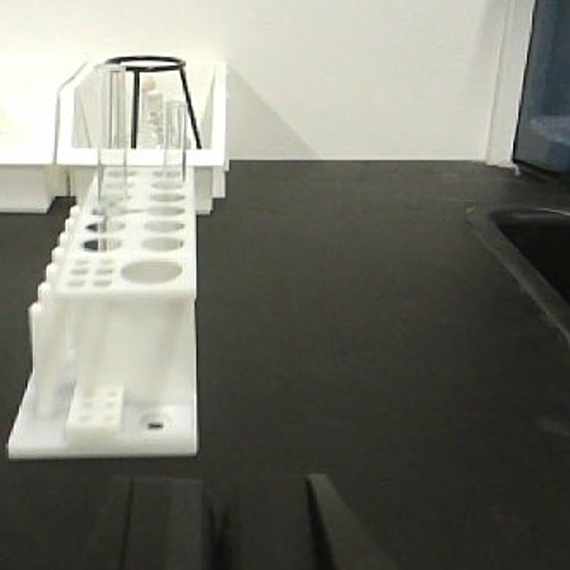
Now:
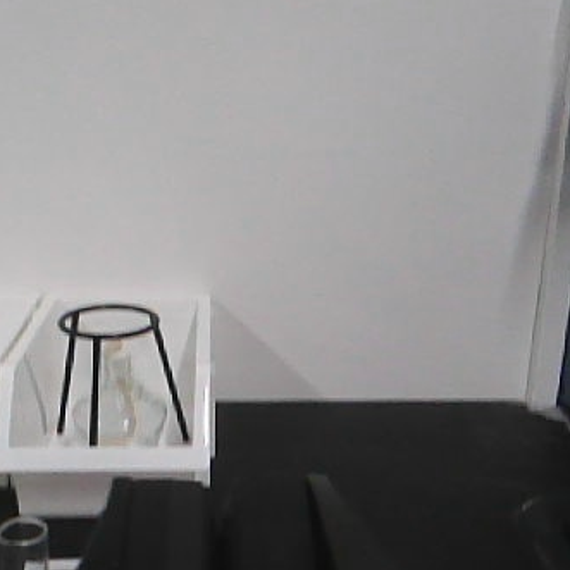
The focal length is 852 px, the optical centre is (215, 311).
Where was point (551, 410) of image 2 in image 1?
[506, 163]
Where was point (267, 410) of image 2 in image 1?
[272, 163]
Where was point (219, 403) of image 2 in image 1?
[232, 159]
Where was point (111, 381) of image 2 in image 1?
[146, 114]
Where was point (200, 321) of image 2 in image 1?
[218, 75]
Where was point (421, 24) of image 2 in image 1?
out of view
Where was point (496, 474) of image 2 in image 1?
[452, 194]
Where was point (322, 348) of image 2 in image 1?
[319, 111]
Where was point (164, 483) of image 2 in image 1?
on the gripper
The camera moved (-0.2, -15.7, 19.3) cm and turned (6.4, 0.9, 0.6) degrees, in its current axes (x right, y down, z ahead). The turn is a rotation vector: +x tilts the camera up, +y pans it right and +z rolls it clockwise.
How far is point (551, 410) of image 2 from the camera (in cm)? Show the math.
Match in image 1: (506, 163)
Lens distortion: small
With the camera's turn undone = (506, 163) rotated by (-6.4, -0.9, -0.6) degrees = (486, 257)
Parallax in y = 257 − 410 = -153 px
Pixels from centre = 257 − 311 = -54 px
Depth = (focal length × move down − pixels from centre × move ahead) / parallax = (852 × (-15.7) − (-54) × 19.3) / (-153) = (-13376.4 − (-1042.2)) / (-153) = -12334.2 / (-153) = 80.6 cm
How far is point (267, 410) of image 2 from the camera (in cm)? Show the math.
Match in image 1: (272, 163)
Lens distortion: small
With the camera's turn undone = (272, 163) rotated by (-6.4, -0.9, -0.6) degrees = (257, 259)
Parallax in y = 259 − 410 = -151 px
Pixels from centre = 259 − 311 = -52 px
Depth = (focal length × move down − pixels from centre × move ahead) / parallax = (852 × (-15.7) − (-52) × 19.3) / (-151) = (-13376.4 − (-1003.6)) / (-151) = -12372.8 / (-151) = 81.9 cm
